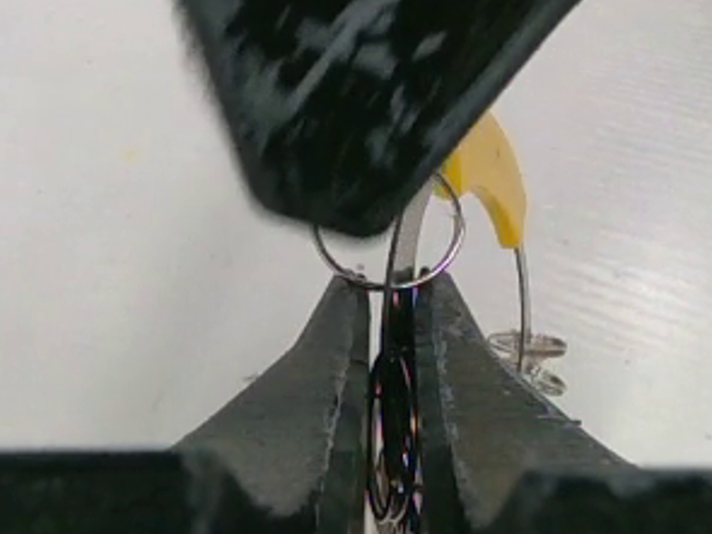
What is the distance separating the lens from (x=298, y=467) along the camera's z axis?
0.250 feet

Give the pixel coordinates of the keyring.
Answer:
(384, 283)

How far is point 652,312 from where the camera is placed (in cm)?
35.3

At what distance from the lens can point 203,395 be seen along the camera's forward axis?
0.37 meters

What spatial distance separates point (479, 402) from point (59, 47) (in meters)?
0.39

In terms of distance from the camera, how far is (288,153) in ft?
0.24

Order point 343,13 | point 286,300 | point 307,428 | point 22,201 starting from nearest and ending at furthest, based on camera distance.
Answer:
point 343,13, point 307,428, point 286,300, point 22,201

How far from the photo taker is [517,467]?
0.08m

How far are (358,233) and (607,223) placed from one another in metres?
0.30

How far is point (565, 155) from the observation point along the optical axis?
0.38 metres

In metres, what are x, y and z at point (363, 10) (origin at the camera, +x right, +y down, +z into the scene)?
(0.001, -0.018, 0.066)

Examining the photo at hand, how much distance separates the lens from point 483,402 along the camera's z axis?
0.306 feet

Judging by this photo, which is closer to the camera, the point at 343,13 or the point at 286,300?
the point at 343,13

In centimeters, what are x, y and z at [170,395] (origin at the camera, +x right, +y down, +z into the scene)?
(-7.0, 4.8, 37.1)

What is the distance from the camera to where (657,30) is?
1.290ft

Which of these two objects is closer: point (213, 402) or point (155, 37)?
point (213, 402)

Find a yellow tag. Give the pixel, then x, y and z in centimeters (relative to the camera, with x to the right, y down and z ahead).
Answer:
(481,184), at (2.4, -1.6, 18.1)

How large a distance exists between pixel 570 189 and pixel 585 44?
0.07 m

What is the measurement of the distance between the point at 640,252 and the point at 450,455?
0.30 metres
